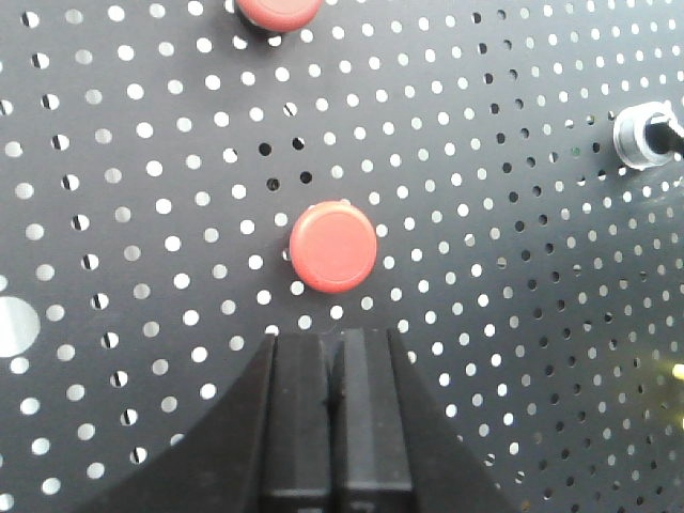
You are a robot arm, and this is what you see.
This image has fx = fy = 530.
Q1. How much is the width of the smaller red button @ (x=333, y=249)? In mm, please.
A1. 39 mm

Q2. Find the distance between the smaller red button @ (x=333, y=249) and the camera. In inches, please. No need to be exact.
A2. 9 in

